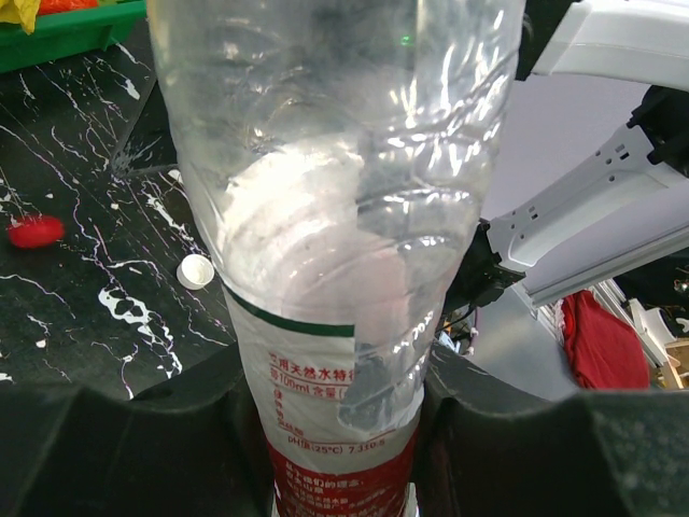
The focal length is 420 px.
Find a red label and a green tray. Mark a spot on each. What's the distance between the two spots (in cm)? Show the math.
Red label: at (374, 492), depth ≈ 8.8 cm
Green tray: at (62, 35), depth ≈ 37.1 cm
Offset in the image plane ≈ 36.1 cm
Depth offset = 37.1 - 8.8 = 28.3 cm
Straight-line distance = √(offset in the image plane² + depth offset²) = √(36.1² + 28.3²) = 45.9 cm
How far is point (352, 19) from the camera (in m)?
0.050
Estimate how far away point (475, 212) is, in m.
0.071
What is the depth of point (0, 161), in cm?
33.0
